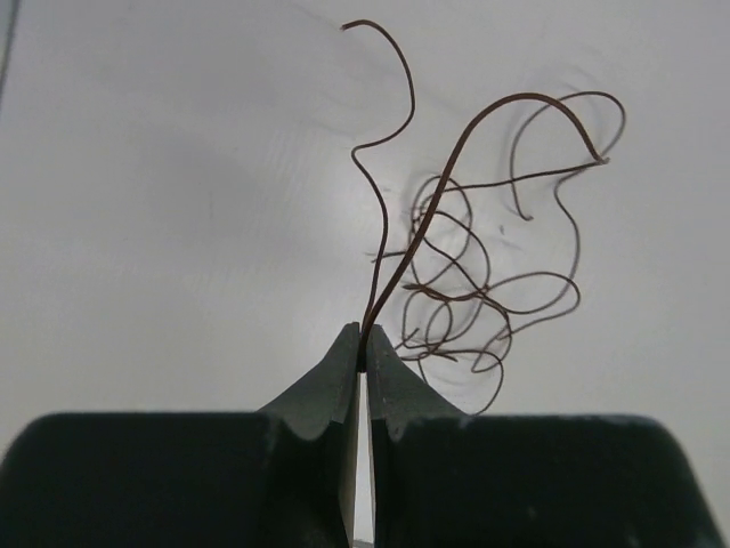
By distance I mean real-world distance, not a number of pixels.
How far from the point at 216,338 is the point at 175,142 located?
0.12 meters

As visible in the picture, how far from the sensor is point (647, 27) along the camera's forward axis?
261 millimetres

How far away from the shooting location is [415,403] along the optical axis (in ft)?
0.26

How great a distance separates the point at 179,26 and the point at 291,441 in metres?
0.27

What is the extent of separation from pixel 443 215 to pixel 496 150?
5.2 centimetres

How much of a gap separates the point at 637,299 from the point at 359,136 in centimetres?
23.8

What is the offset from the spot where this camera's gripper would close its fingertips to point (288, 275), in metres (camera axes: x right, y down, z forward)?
(-0.039, -0.025, 0.137)

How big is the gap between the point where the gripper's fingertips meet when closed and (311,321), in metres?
0.15

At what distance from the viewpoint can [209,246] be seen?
27.5 cm

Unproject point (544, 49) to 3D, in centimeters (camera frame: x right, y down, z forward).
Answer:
(11.7, -14.3, 25.9)

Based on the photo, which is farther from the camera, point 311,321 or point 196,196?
point 311,321

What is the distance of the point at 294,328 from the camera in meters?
0.30

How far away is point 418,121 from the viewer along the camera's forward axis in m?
0.27

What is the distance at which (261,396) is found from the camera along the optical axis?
316 millimetres

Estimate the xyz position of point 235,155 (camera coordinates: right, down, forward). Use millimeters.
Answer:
(-67, -77, 259)

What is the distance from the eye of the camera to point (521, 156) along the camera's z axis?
10.96 inches

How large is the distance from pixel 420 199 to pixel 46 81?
0.22 metres

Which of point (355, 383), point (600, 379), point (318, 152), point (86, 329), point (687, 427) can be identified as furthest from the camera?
point (687, 427)

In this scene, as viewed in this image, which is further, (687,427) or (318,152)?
(687,427)

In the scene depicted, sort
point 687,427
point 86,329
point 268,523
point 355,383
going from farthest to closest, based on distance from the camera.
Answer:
point 687,427 → point 86,329 → point 355,383 → point 268,523

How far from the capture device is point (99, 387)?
30.2cm

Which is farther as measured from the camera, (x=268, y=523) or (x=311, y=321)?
(x=311, y=321)

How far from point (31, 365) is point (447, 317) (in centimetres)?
27.6

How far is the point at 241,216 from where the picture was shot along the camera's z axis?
0.27 m

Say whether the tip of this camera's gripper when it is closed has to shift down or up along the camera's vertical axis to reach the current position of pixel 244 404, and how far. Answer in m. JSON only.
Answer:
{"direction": "down", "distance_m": 0.065}

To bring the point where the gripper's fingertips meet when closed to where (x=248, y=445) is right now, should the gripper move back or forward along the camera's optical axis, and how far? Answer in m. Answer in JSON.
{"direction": "back", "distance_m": 0.117}

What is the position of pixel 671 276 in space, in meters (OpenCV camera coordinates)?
(0.240, -0.009, 0.321)
